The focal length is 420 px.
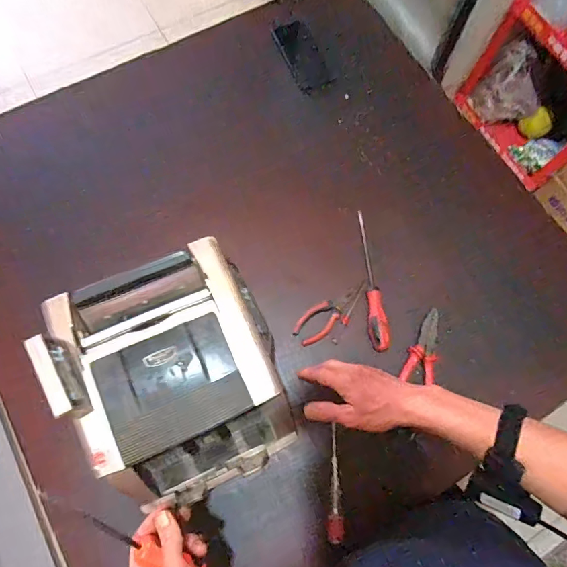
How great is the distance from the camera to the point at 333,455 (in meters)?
0.625

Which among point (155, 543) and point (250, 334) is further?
point (250, 334)

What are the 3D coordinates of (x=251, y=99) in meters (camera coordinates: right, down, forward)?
(-0.072, -0.414, 0.940)

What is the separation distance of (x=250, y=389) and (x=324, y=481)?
217 millimetres

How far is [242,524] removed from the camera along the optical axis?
0.601 m

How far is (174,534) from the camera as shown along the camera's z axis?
43.7cm

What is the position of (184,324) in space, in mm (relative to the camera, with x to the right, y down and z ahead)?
(-123, 51, 521)

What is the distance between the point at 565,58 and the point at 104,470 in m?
1.480

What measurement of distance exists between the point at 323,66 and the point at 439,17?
66.0cm

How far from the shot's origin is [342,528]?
1.949ft

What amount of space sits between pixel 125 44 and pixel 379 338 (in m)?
1.722

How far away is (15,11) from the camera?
180.7 centimetres

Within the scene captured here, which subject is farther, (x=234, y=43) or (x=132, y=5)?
(x=132, y=5)

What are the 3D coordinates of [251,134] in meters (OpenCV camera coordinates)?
(-0.074, -0.345, 0.970)

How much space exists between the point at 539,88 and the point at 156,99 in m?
1.170

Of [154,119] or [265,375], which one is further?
[154,119]

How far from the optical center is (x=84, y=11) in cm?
187.3

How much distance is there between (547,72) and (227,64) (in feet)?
3.248

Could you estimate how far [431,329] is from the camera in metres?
0.685

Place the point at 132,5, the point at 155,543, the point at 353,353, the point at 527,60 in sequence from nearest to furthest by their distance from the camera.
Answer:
1. the point at 155,543
2. the point at 353,353
3. the point at 527,60
4. the point at 132,5

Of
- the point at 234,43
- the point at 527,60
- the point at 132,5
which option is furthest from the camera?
the point at 132,5

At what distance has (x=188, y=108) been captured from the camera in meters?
0.942

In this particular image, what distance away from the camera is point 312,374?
57.1 cm
